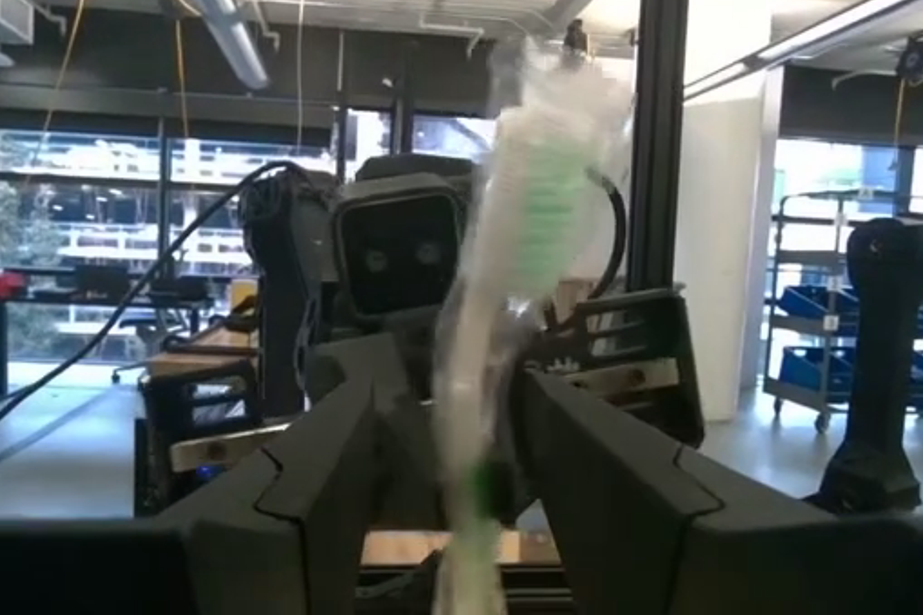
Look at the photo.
lateral offset of the wrapped green-bristled toothbrush located at (517, 271) from the gripper fingers? Roughly is fine.

1 cm right

